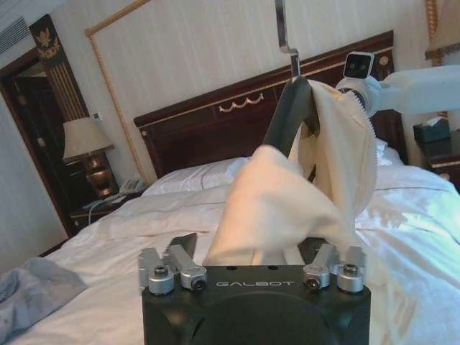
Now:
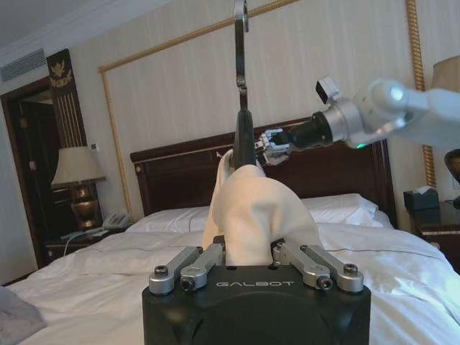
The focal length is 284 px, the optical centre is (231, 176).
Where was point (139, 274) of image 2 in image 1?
[161, 234]
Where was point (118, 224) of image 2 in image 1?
[134, 189]
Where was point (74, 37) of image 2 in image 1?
[52, 0]
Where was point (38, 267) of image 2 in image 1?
[68, 236]
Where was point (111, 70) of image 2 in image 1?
[98, 32]
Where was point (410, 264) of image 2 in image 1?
[417, 198]
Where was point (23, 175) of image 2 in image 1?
[34, 152]
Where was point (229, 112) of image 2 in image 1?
[227, 62]
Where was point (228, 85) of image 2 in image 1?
[222, 33]
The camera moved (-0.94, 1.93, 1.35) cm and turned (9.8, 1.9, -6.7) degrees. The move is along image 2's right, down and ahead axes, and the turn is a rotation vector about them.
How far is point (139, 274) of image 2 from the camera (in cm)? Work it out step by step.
Match in image 1: (161, 234)
Lens distortion: small
With the camera's turn undone = (161, 234) rotated by (-9.8, -1.9, 6.7) degrees = (138, 278)
Shift in y = 278 - 274 = 4 px, too small to triangulate
Depth ≈ 116.5 cm
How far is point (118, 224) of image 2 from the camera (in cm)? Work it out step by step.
Match in image 1: (134, 189)
Lens distortion: small
With the camera's turn undone = (134, 189) rotated by (-9.8, -1.9, 6.7) degrees = (118, 226)
Shift in y = 226 - 224 = 2 px, too small to triangulate
Depth ≈ 230.6 cm
